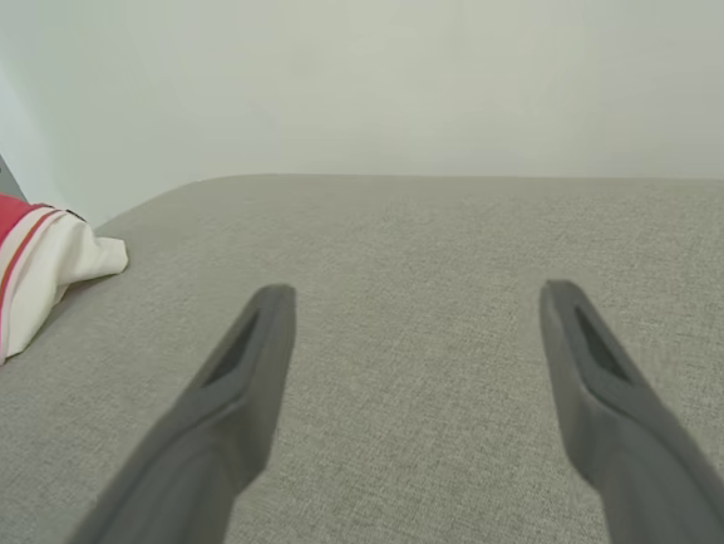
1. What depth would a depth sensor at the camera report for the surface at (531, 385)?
Close to 24.2 centimetres.
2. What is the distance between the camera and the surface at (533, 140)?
About 60.3 centimetres.
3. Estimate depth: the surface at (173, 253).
49.7 centimetres from the camera.
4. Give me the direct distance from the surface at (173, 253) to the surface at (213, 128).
My estimate is 42.6 centimetres.
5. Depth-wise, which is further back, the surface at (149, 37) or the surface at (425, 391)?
The surface at (149, 37) is the more distant one.
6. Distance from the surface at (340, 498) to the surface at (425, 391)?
approx 5.8 centimetres
